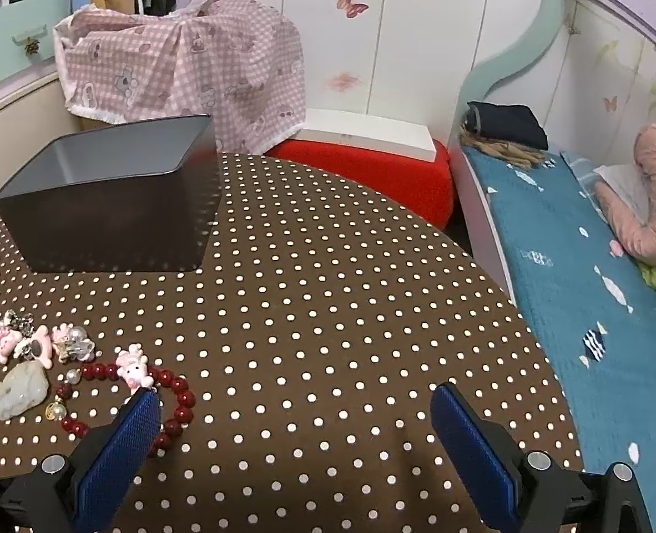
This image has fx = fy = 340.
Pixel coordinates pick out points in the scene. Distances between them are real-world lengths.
The Euclidean distance from pixel (x=497, y=377) to pixel (x=380, y=111) measures 145.3 cm.
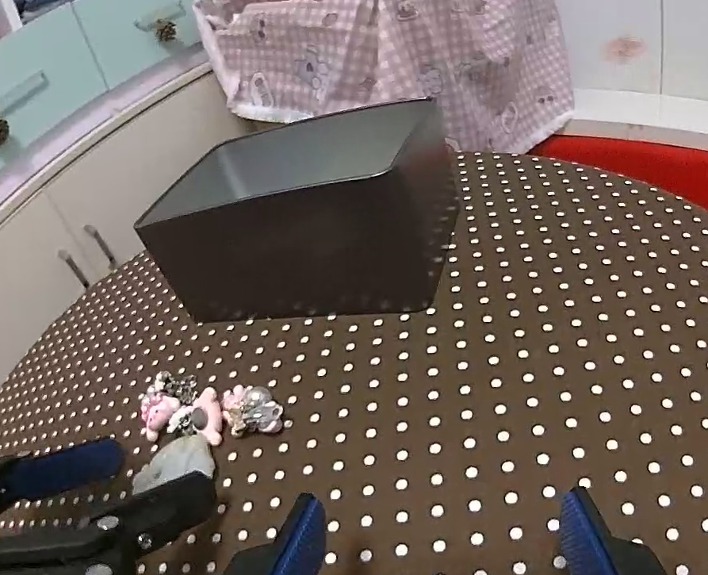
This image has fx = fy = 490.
The Euclidean distance from pixel (x=551, y=369) to pixel (x=395, y=67) measures 72.7 cm.
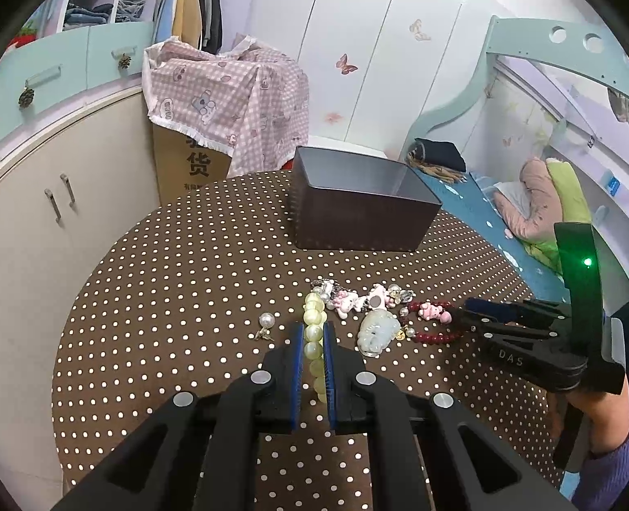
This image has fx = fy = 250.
The Euclidean distance from pixel (x=330, y=479) to pixel (x=256, y=116) measures 84.4 cm.
